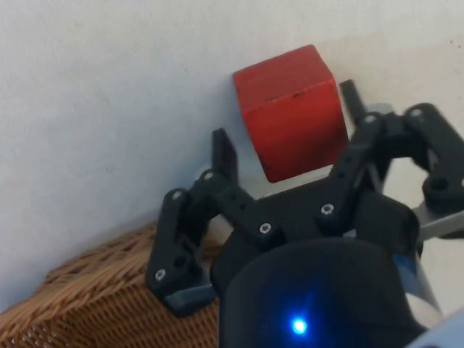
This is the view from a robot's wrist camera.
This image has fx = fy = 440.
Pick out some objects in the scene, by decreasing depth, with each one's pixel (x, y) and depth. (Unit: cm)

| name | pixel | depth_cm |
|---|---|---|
| brown wicker basket | [100, 298] | 33.8 |
| red cube | [290, 104] | 21.8 |

